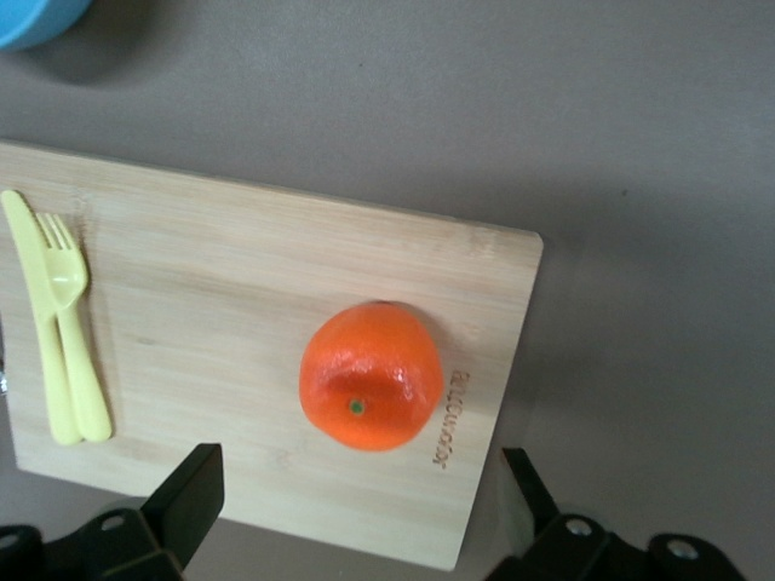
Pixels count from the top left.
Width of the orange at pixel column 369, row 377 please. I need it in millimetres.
71 millimetres or so.

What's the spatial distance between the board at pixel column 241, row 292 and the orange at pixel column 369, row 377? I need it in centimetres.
They're about 10.2 centimetres apart.

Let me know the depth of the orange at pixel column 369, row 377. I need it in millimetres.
Looks like 224 millimetres.

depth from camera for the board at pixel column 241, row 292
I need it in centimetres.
Around 27.5 centimetres.

